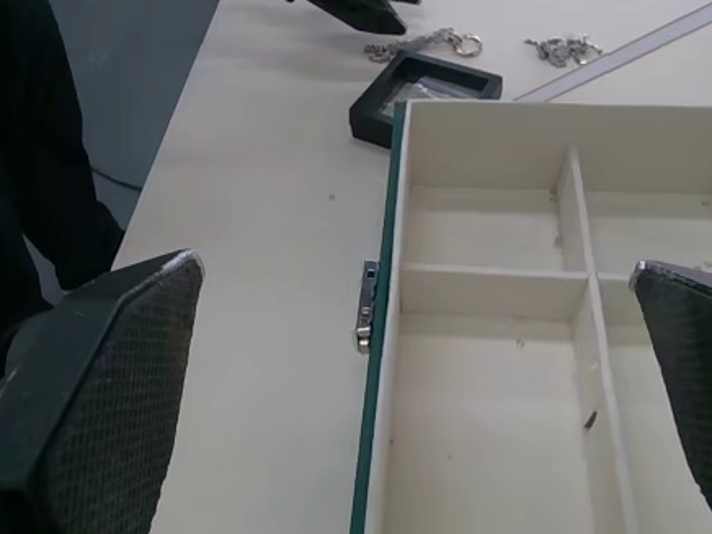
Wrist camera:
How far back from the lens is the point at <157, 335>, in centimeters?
about 8.4 cm
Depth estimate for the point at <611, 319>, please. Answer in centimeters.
about 26.7 cm
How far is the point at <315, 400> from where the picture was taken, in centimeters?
about 27.0 cm
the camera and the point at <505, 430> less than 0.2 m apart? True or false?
false
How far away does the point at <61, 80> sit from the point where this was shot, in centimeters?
about 83.3 cm
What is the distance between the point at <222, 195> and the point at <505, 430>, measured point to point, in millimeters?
about 191 mm
